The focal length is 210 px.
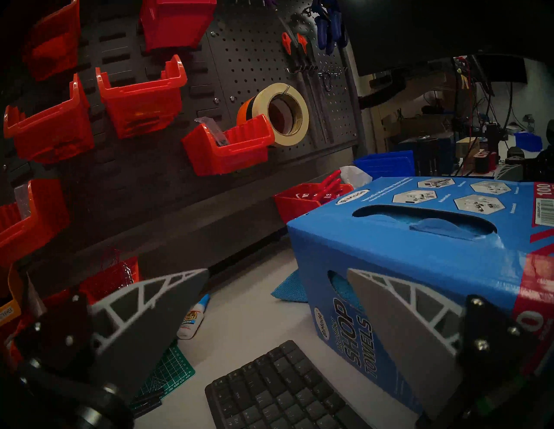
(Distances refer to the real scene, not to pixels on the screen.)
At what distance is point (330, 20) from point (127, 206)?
662mm

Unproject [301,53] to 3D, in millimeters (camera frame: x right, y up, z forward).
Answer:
(65, 423, 499)

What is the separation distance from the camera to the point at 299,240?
21.7cm

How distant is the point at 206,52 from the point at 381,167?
1.763 ft

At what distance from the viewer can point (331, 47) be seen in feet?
1.726

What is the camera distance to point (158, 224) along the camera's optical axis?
382 millimetres

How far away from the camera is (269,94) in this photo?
0.357 metres

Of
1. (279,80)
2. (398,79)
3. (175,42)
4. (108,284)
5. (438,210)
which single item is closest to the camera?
(438,210)

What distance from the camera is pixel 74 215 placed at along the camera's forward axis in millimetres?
295

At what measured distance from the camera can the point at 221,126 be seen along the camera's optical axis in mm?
433

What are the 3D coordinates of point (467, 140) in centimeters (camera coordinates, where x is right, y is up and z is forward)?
(74.7, 29.5, 69.3)

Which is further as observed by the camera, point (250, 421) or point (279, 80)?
point (279, 80)

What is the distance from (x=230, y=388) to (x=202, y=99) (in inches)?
19.07

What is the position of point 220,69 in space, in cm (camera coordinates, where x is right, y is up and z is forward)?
(-11.9, 31.5, 41.6)

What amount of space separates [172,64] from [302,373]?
16.32 inches

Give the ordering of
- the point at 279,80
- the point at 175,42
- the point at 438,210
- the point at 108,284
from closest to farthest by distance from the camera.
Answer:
1. the point at 438,210
2. the point at 108,284
3. the point at 175,42
4. the point at 279,80

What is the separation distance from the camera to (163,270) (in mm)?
367

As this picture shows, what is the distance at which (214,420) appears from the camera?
7.32 inches

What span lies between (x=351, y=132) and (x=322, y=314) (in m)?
0.623

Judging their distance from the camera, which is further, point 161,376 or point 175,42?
point 175,42

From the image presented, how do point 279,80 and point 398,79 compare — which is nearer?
point 279,80

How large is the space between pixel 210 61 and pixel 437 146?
21.86 inches

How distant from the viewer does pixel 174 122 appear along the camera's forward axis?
377mm
